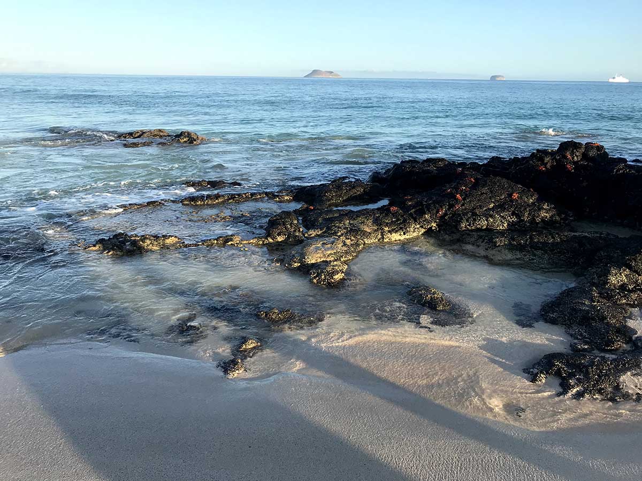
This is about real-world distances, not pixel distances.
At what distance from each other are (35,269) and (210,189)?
631 cm

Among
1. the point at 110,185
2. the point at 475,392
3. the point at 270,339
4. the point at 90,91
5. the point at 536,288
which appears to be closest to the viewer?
the point at 475,392

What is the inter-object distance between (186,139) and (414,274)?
56.3 ft

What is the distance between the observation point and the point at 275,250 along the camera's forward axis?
27.7ft

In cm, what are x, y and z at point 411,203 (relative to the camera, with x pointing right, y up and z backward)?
(198, 80, -973)

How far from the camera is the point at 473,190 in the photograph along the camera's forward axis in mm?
9742

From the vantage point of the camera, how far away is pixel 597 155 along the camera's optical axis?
10398 millimetres

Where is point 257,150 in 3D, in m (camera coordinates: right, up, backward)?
(-2.90, 4.10, -20.28)

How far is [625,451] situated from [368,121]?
2980 centimetres

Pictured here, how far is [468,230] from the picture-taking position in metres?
9.04

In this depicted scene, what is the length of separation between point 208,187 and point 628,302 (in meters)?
10.8

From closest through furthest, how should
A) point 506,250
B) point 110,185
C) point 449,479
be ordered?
1. point 449,479
2. point 506,250
3. point 110,185

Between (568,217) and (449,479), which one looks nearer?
(449,479)

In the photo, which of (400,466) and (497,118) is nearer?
(400,466)

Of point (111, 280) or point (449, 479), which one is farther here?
point (111, 280)

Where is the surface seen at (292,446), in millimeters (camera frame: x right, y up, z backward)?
(-249, -1827, -3953)

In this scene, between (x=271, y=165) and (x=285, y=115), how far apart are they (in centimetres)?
1955

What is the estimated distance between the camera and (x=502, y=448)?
3.92 metres

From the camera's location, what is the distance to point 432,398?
4.57 meters

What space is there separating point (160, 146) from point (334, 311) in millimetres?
16851

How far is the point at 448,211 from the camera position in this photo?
936 centimetres

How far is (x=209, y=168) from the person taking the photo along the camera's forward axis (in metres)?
16.4

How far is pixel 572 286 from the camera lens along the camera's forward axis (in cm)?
697
